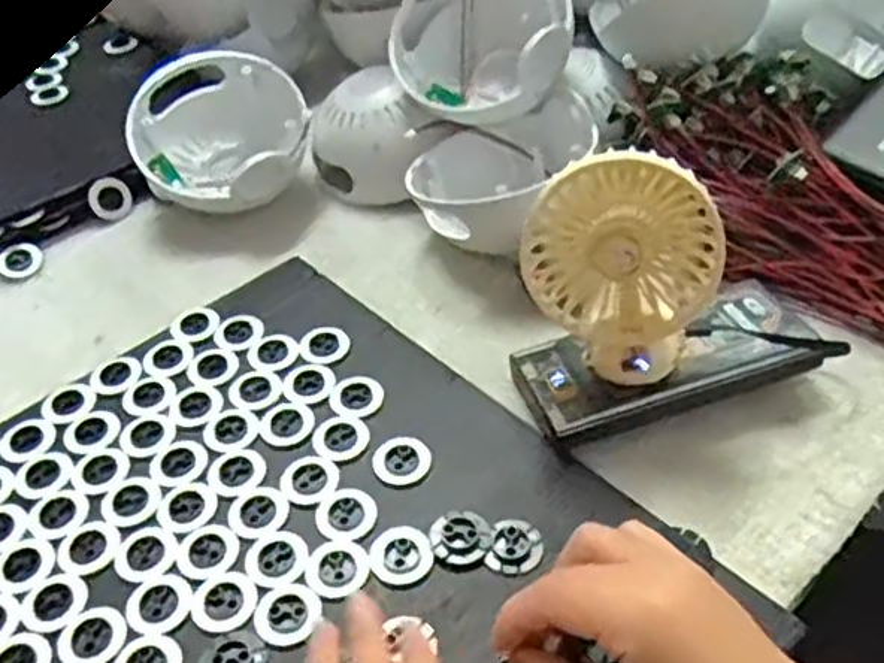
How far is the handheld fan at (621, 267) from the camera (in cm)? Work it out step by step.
Opposite edges: (621, 150), (623, 386)
Real size ≈ 11.0 cm
Size in the image = √((623 - 621)² + (386 - 150)²) = 236 px
Focal length ≈ 900 px
Depth = focal length × real size / size in the image = 900 × 11.0 / 236 = 41.9 cm
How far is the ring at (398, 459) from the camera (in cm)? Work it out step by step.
Opposite edges: (371, 461), (432, 461)
Real size ≈ 3.0 cm
Size in the image = 432 - 371 = 61 px
Depth = focal length × real size / size in the image = 900 × 3.0 / 61 = 44.3 cm
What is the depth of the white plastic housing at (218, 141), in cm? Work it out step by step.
Opposite edges: (124, 131), (309, 131)
Real size ≈ 12.7 cm
Size in the image = 309 - 124 = 185 px
Depth = focal length × real size / size in the image = 900 × 12.7 / 185 = 61.8 cm
